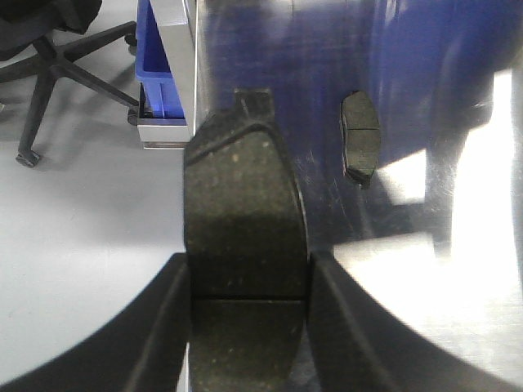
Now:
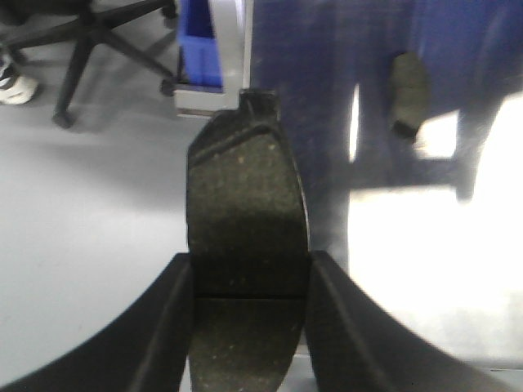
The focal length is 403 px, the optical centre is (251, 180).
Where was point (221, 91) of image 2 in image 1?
[185, 122]
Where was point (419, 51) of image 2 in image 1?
[370, 89]
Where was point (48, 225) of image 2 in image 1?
[16, 271]
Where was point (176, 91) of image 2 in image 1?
[139, 125]
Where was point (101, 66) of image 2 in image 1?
[65, 100]
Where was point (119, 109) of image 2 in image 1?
[86, 142]
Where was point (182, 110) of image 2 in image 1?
[148, 143]
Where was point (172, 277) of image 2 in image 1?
on the gripper
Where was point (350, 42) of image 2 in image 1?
[299, 83]
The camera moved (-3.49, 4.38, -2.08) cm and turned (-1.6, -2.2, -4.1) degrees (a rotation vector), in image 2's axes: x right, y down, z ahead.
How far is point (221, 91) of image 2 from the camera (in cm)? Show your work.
Match in image 1: (185, 122)
Lens distortion: small
With the camera's turn undone = (185, 122) rotated by (1.6, 2.2, 4.1) degrees = (205, 107)
Shift in x = 205 - 221 = -16 px
Pixels from centre = 205 - 251 = -46 px
Depth = (focal length × move right - pixels from centre × move ahead) / shift = (403 × (-3.49) - (-46) × (-2.08)) / (-16) = (-1406.47 - 95.68) / (-16) = -1502.15 / (-16) = 93.9 cm
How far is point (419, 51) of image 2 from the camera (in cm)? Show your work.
Match in image 1: (370, 89)
Lens distortion: small
With the camera's turn undone = (370, 89) rotated by (1.6, 2.2, 4.1) degrees = (395, 85)
Shift in y = 85 - 51 = 34 px
Pixels from centre = 85 - 180 = -95 px
Depth = (focal length × move down - pixels from centre × move ahead) / shift = (403 × 4.38 - (-95) × (-2.08)) / 34 = (1765.14 - 197.6) / 34 = 1567.54 / 34 = 46.1 cm
